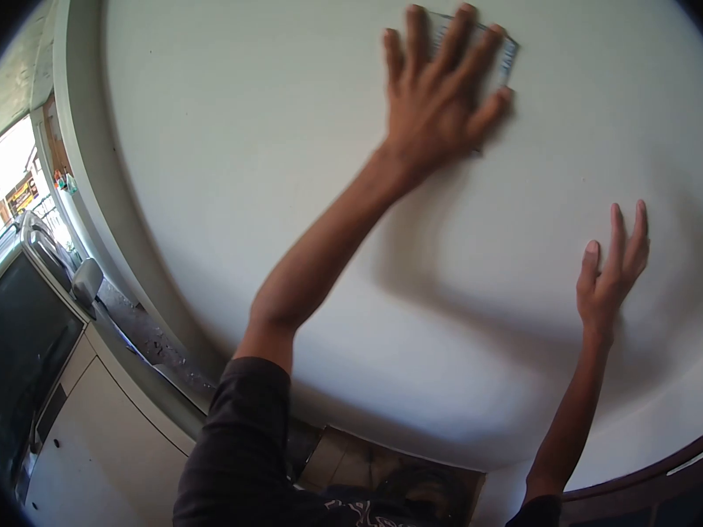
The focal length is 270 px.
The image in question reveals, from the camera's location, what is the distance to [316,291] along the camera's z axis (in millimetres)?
297

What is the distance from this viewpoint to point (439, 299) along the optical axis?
378 mm

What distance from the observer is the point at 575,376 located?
0.814 ft

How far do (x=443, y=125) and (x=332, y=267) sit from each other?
0.184 m

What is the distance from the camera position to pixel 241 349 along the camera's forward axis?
10.51 inches

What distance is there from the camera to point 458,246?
31.6 cm

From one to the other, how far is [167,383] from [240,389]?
3.551 ft

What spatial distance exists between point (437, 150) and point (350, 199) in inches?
3.83

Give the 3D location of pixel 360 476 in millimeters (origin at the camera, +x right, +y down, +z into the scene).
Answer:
(40, 1174, 1149)

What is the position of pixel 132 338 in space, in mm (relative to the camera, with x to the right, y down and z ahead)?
(-2320, 776, 2083)

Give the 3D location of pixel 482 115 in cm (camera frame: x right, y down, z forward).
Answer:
(11.6, -13.4, 19.6)

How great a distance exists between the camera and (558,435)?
0.235m

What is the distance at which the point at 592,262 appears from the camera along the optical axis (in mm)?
221

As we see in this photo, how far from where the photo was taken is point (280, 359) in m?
0.262

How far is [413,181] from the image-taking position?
9.56 inches

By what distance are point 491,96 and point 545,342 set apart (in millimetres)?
356
